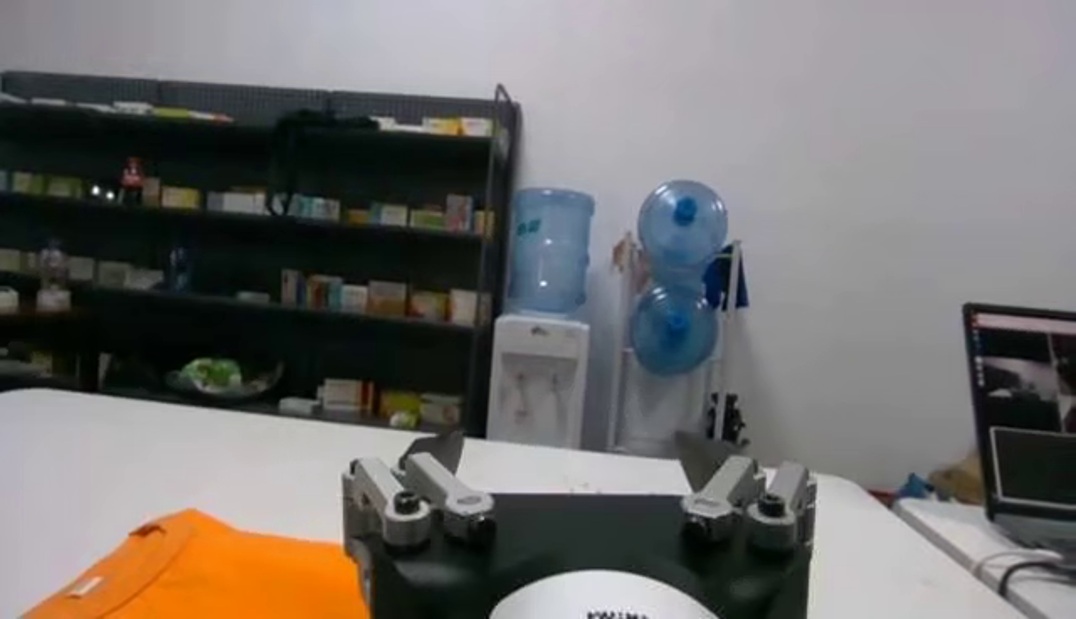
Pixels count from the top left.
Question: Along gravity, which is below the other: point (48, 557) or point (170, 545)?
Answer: Point (48, 557).

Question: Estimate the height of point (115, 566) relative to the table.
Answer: Approx. 19 millimetres.

